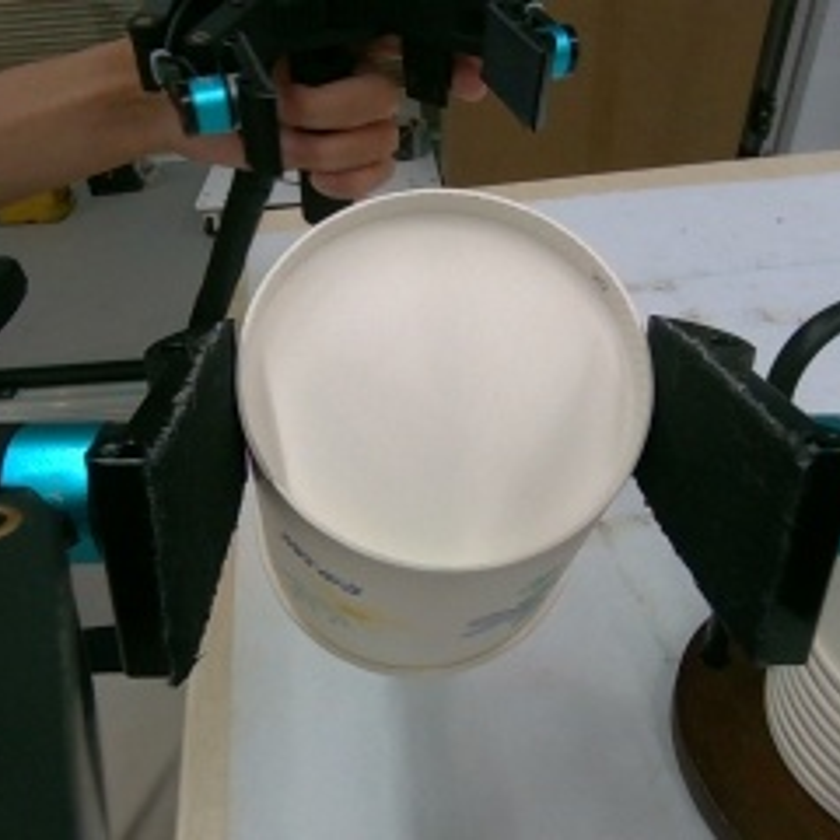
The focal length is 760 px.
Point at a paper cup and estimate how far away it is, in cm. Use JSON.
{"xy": [446, 393], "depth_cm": 10.9}
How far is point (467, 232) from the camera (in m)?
0.123
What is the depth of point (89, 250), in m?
1.757
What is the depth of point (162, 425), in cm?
7.9
